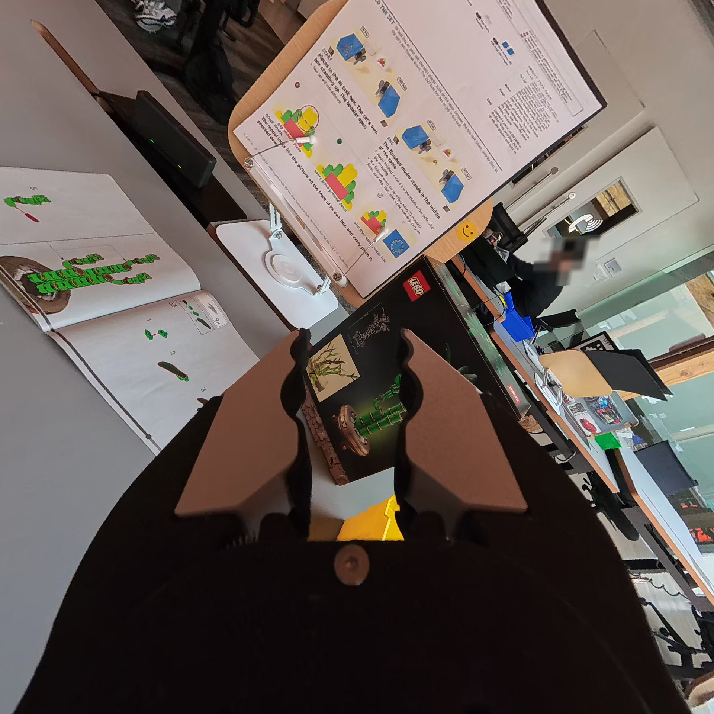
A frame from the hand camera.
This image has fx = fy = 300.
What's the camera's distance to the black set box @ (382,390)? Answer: 0.36 m
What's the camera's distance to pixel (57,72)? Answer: 0.43 m
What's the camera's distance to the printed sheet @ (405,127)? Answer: 0.38 m
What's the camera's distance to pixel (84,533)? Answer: 0.24 m
